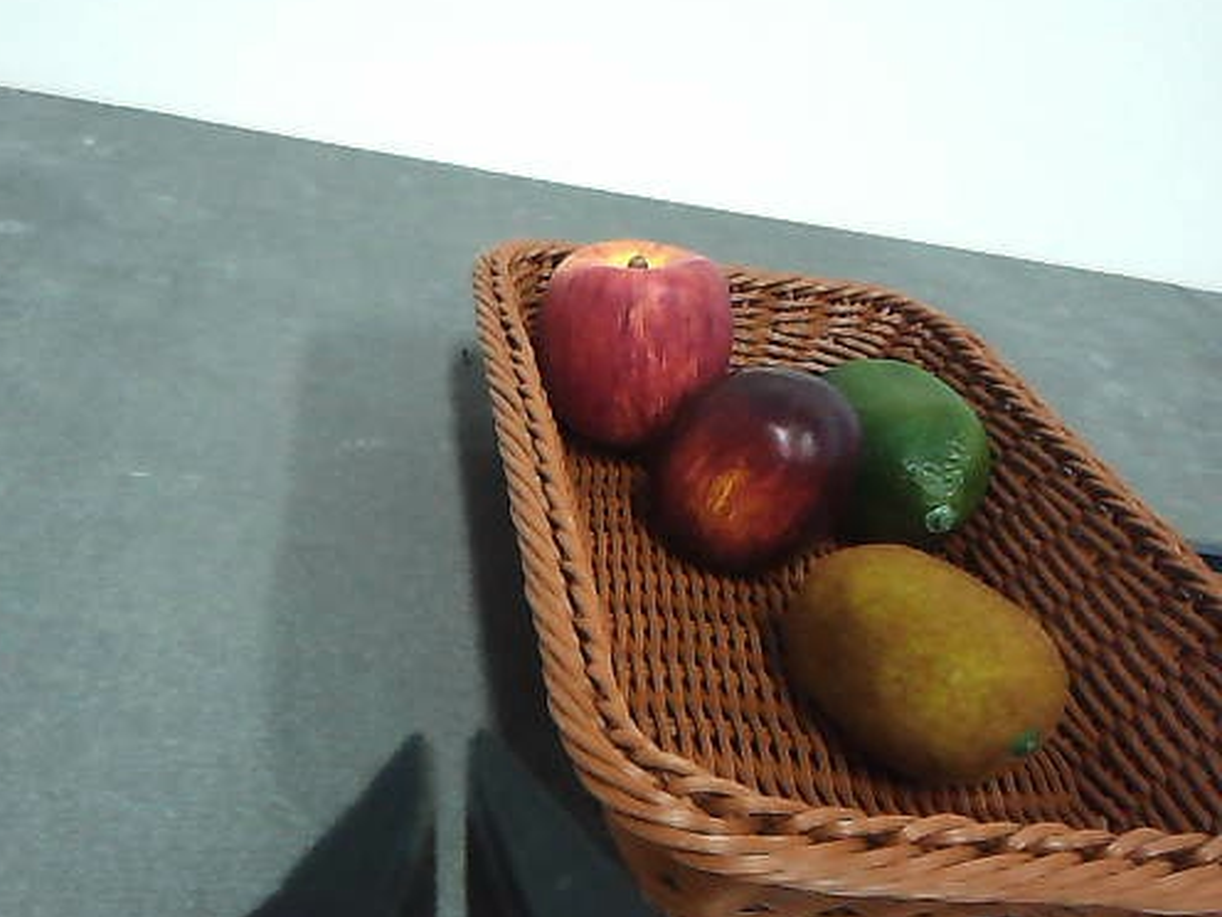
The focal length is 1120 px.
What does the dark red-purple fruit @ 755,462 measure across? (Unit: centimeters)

6.8

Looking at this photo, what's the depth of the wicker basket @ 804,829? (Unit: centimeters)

20.1

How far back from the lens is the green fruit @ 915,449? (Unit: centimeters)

35.3

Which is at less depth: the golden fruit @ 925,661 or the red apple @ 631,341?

golden fruit

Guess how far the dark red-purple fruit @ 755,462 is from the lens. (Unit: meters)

0.328

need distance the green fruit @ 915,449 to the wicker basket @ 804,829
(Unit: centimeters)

18.9

